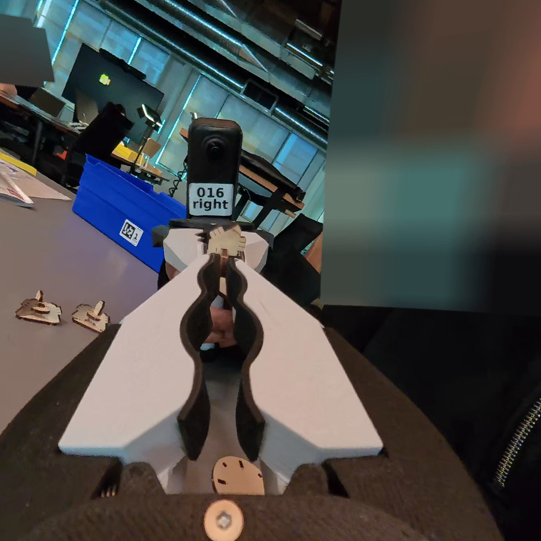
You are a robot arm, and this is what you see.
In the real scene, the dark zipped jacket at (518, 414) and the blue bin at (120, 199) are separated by 556 mm, point to point.
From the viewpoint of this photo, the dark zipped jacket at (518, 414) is 214 mm away.
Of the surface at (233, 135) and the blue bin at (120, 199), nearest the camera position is the surface at (233, 135).
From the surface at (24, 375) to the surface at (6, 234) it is 236 mm.
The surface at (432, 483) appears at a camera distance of 60 mm.
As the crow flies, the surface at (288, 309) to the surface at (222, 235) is 58 mm.
